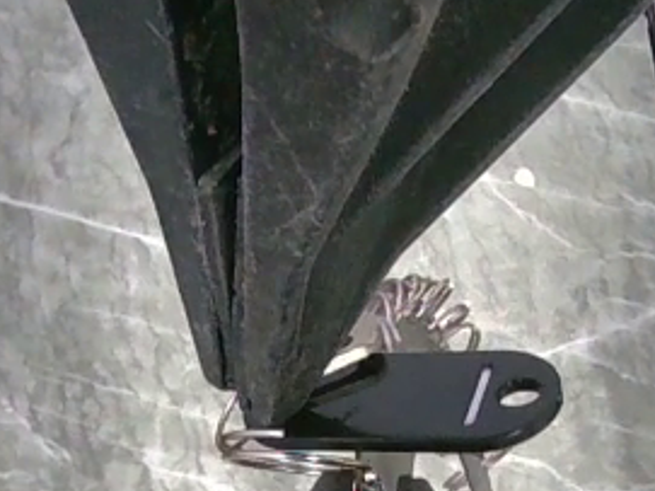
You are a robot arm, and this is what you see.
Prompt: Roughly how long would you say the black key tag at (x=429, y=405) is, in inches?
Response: 1.5 inches

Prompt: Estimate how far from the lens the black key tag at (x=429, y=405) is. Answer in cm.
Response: 13.4 centimetres

